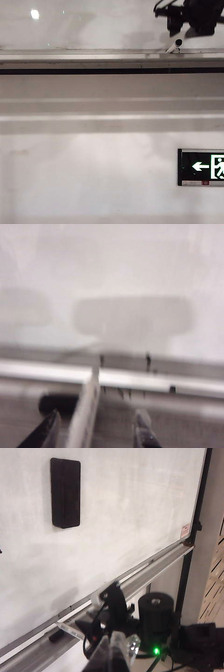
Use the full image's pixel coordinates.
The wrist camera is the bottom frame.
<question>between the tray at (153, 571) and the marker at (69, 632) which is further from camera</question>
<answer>the tray</answer>
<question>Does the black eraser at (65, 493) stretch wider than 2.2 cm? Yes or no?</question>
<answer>yes</answer>
